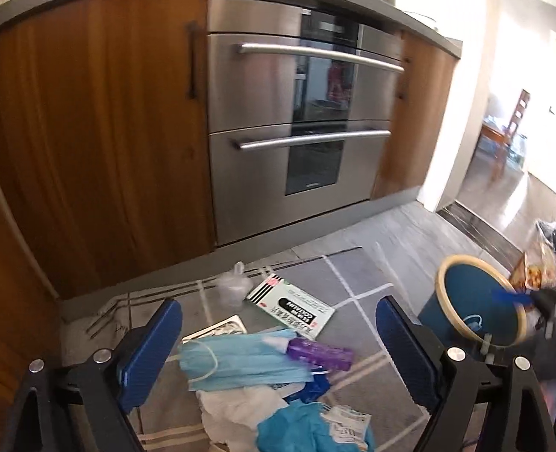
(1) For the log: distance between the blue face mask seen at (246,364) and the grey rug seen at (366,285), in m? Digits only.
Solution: 0.270
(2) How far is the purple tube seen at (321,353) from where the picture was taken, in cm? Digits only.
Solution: 30.9
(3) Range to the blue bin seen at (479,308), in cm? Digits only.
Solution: 48.9
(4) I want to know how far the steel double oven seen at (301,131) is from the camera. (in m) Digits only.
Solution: 0.609
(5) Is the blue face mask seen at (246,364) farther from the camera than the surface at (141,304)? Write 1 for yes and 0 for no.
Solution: 0
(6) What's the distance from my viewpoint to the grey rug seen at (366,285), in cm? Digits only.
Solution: 46.0
